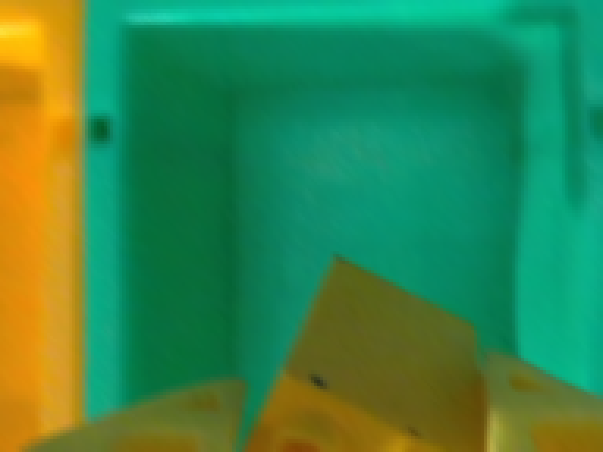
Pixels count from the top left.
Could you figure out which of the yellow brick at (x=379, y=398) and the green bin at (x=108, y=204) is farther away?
the green bin
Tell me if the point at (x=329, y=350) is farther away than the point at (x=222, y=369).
no
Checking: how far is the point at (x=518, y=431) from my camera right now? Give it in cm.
6.7 cm
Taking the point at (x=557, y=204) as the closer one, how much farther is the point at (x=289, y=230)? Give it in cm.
7.5 cm
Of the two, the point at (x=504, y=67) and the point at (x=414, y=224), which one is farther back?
the point at (x=414, y=224)
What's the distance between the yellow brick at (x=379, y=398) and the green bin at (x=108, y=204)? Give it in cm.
8.0 cm
